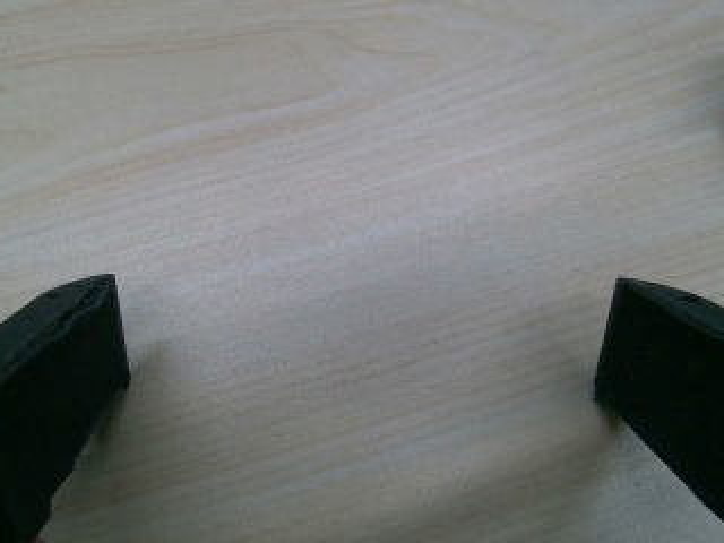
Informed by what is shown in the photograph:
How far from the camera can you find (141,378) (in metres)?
0.10

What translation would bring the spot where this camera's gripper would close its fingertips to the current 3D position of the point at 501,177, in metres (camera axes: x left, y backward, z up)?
(-0.034, -0.008, 0.030)

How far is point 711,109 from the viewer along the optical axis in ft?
0.45

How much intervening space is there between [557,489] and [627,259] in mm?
53

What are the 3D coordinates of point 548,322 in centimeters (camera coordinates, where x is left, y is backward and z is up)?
(-3.9, -10.7, -1.1)

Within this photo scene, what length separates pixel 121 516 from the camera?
0.276ft

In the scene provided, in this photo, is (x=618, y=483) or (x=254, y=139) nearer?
(x=618, y=483)

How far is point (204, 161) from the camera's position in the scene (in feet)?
0.39

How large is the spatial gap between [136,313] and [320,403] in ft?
0.14

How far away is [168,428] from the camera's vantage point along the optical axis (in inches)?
3.59

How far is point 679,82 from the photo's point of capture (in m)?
0.14

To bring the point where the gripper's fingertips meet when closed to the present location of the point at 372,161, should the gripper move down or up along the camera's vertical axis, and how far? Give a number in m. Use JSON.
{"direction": "up", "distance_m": 0.035}

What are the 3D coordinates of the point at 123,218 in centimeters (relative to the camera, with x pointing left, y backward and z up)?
(5.6, -11.0, 1.2)

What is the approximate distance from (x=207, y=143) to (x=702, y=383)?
4.32 inches

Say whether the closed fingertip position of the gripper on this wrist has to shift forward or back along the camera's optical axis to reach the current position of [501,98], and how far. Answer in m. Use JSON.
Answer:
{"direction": "forward", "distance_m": 0.020}

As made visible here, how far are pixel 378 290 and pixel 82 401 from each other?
2.38 inches

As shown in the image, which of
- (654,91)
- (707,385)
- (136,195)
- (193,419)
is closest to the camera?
(707,385)

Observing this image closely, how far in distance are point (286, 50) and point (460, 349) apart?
0.10 m

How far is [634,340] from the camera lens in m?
0.08

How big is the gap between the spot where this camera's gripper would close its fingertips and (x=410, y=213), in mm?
24

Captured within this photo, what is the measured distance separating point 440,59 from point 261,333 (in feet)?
0.30

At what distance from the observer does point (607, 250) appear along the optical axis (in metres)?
0.12

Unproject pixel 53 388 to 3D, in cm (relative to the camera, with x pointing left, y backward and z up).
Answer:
(4.2, -6.3, -1.6)

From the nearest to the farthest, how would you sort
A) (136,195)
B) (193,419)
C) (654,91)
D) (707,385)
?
(707,385) < (193,419) < (136,195) < (654,91)

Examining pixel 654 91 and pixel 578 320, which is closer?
pixel 578 320

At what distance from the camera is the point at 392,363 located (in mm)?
100

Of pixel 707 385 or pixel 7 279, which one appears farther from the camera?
pixel 7 279
